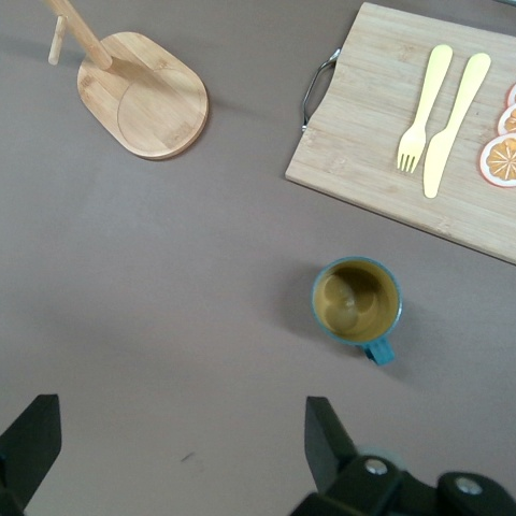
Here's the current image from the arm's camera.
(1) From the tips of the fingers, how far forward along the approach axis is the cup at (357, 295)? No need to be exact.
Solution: Approx. 30 cm.
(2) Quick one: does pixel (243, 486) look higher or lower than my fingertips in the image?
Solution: Pixel (243, 486) is lower in the image.
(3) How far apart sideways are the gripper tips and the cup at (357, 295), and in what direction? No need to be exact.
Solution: About 17 cm right, I think.
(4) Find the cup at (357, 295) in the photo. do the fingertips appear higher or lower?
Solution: In the photo, the fingertips appear lower than the cup at (357, 295).
